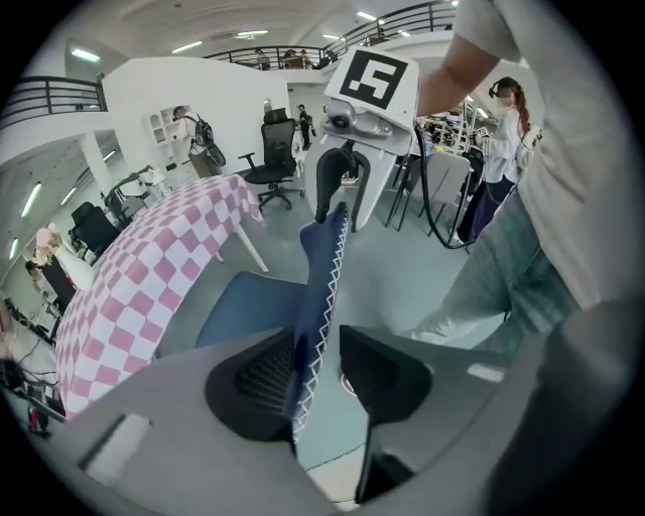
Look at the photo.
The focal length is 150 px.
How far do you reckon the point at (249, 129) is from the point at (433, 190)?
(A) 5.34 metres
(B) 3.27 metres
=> (B)
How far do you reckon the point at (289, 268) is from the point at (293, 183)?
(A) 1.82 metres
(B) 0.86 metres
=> (A)
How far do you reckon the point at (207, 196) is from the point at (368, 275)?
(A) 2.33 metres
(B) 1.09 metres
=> (B)
